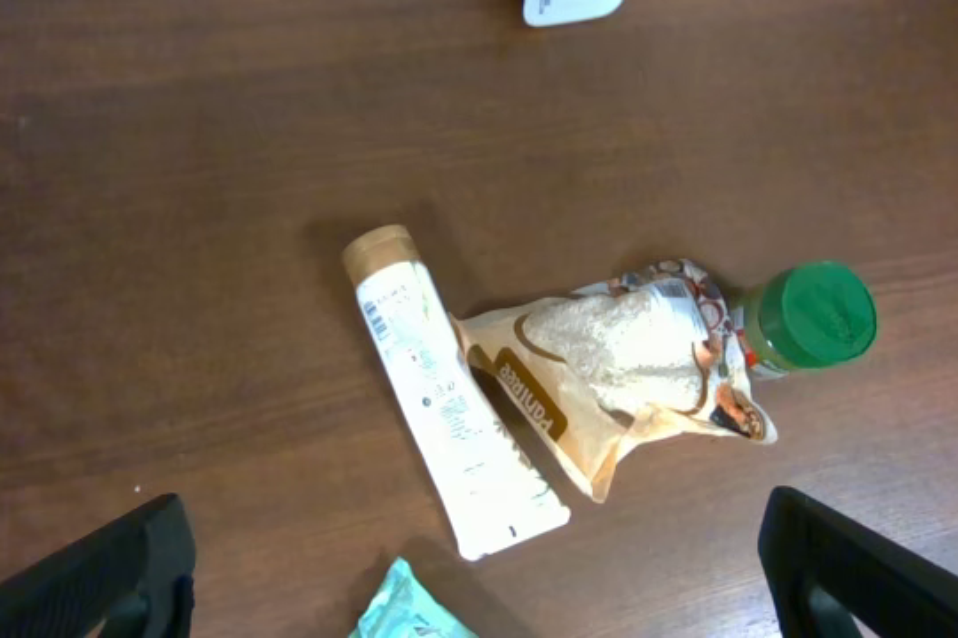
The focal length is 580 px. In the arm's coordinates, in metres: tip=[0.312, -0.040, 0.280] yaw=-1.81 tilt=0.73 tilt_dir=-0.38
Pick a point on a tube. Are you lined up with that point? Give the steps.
Tube: at (504, 507)
Spot straight below the gripper: (419, 485)
Gap right in the image: about 0.049 m
Gap up in the image: about -0.011 m
Image right, in the arm's axes = (cos(yaw), sin(yaw)) = (cos(-1.81), sin(-1.81)) = (-0.237, -0.972)
Image up, in the arm's axes = (-sin(yaw), cos(yaw)) = (0.972, -0.237)
Move = gap right * image right + gap up * image up = 0.049 * (-0.237, -0.972) + (-0.011) * (0.972, -0.237) = (-0.022, -0.045) m
Target = tip + move = (0.312, -0.040) + (-0.022, -0.045) = (0.290, -0.085) m
Distance to move = sqrt((-0.022)^2 + (-0.045)^2) = 0.050 m
Lined up (within 0.02 m)? 0.050 >= 0.02, so no
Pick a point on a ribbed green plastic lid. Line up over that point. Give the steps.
Ribbed green plastic lid: at (816, 309)
Spot straight below the gripper: (419, 485)
Gap right in the image: about 0.238 m
Gap up in the image: about 0.108 m
Image right, in the arm's axes = (cos(yaw), sin(yaw)) = (cos(-1.81), sin(-1.81)) = (-0.237, -0.972)
Image up, in the arm's axes = (-sin(yaw), cos(yaw)) = (0.972, -0.237)
Move = gap right * image right + gap up * image up = 0.238 * (-0.237, -0.972) + 0.108 * (0.972, -0.237) = (0.049, -0.257) m
Target = tip + move = (0.312, -0.040) + (0.049, -0.257) = (0.361, -0.297) m
Distance to move = sqrt(0.049^2 + (-0.257)^2) = 0.262 m
Lined up to begin with (within 0.02 m)? 0.262 >= 0.02, so no
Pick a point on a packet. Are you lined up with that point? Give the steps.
Packet: at (614, 362)
Spot straight below the gripper: (419, 485)
Gap right in the image: about 0.126 m
Gap up in the image: about 0.081 m
Image right, in the arm's axes = (cos(yaw), sin(yaw)) = (cos(-1.81), sin(-1.81)) = (-0.237, -0.972)
Image up, in the arm's axes = (-sin(yaw), cos(yaw)) = (0.972, -0.237)
Move = gap right * image right + gap up * image up = 0.126 * (-0.237, -0.972) + 0.081 * (0.972, -0.237) = (0.049, -0.142) m
Target = tip + move = (0.312, -0.040) + (0.049, -0.142) = (0.361, -0.182) m
Distance to move = sqrt(0.049^2 + (-0.142)^2) = 0.150 m
Lined up (within 0.02 m)? 0.150 >= 0.02, so no
